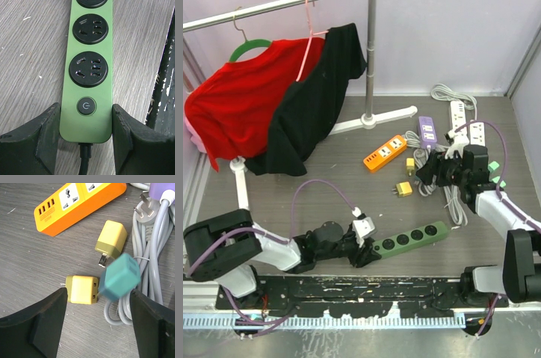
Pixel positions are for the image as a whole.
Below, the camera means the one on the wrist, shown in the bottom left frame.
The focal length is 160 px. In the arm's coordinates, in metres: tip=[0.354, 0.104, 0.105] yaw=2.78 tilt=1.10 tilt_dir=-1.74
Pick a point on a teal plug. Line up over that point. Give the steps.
Teal plug: pixel (119, 276)
Spot straight below the gripper: (119, 295)
Error right in the image ≈ 0.017 m
Error up in the image ≈ 0.016 m
Image right, in the arm's axes = (cos(yaw), sin(yaw)) = (cos(2.78), sin(2.78)) = (-0.935, 0.354)
Image up, in the arm's axes = (-sin(yaw), cos(yaw)) = (-0.354, -0.935)
Move = error right × image right + error up × image up = 0.017 × (-0.935, 0.354) + 0.016 × (-0.354, -0.935) = (-0.022, -0.009) m
Goal = tip + move = (0.354, 0.104) + (-0.022, -0.009) = (0.332, 0.095) m
Distance to move = √((-0.022)² + (-0.009)²) = 0.024 m
Lined up already (within 0.02 m)? 0.024 ≥ 0.02, so no
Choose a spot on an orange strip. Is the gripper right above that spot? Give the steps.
Orange strip: pixel (79, 201)
Spot straight below the gripper: (119, 295)
Error right in the image ≈ -0.044 m
Error up in the image ≈ 0.133 m
Image right, in the arm's axes = (cos(yaw), sin(yaw)) = (cos(2.78), sin(2.78)) = (-0.935, 0.354)
Image up, in the arm's axes = (-sin(yaw), cos(yaw)) = (-0.354, -0.935)
Move = error right × image right + error up × image up = -0.044 × (-0.935, 0.354) + 0.133 × (-0.354, -0.935) = (-0.006, -0.140) m
Goal = tip + move = (0.354, 0.104) + (-0.006, -0.140) = (0.348, -0.036) m
Distance to move = √((-0.006)² + (-0.140)²) = 0.140 m
Lined up (within 0.02 m)? 0.140 ≥ 0.02, so no
